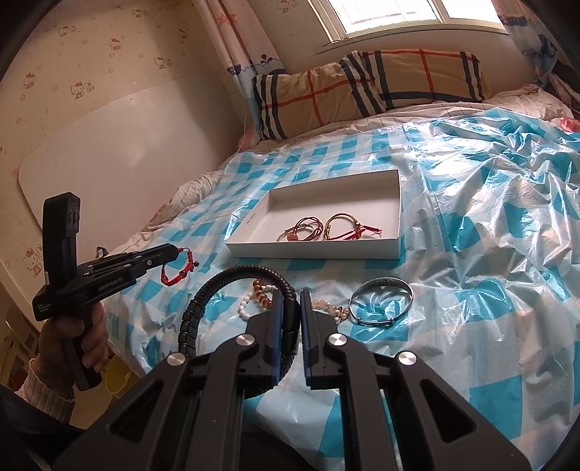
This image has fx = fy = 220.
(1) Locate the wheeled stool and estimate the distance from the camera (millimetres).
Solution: no wheeled stool in view
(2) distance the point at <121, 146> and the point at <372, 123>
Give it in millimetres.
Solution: ~1067 millimeters
